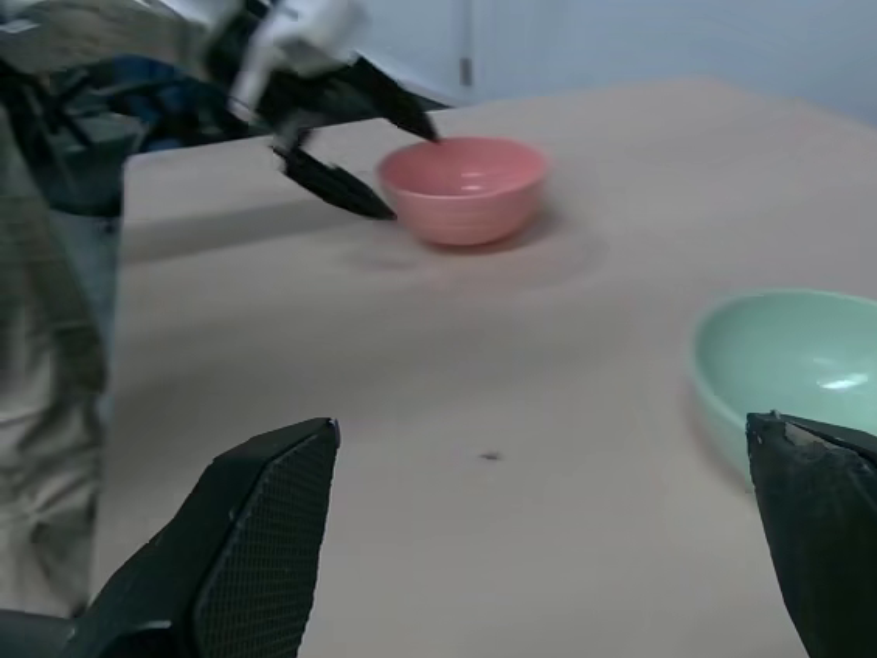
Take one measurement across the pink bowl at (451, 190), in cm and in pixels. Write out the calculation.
Real span: about 11.2 cm
Opposite edges: (384, 190), (540, 190)
Span in the image = 540 - 384 = 156 px
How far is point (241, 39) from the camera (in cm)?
37.8
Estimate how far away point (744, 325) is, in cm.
30.7
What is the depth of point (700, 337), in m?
0.29
